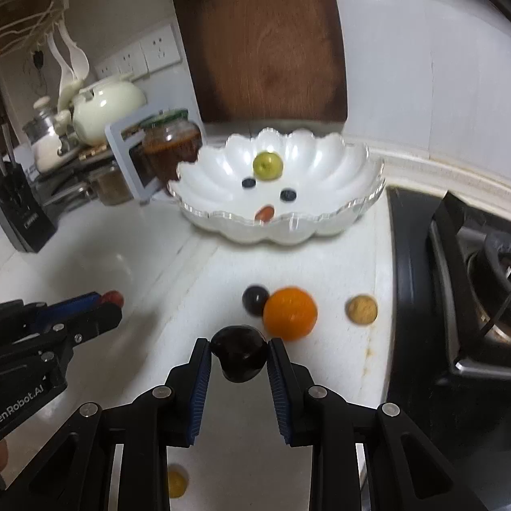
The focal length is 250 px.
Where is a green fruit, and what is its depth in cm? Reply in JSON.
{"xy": [267, 162], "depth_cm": 34.7}
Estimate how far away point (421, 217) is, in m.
0.267
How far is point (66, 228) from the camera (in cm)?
46.7
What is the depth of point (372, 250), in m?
0.251
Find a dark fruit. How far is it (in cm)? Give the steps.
Location: (240, 349)
Opposite edges: (228, 326), (254, 376)
Apparent size = √((254 - 228)² + (376 - 326)²) = 56 px
True size ≈ 2.7 cm
Depth = focal length · true size / apparent size = 250 · 2.7 / 56 = 12.1 cm
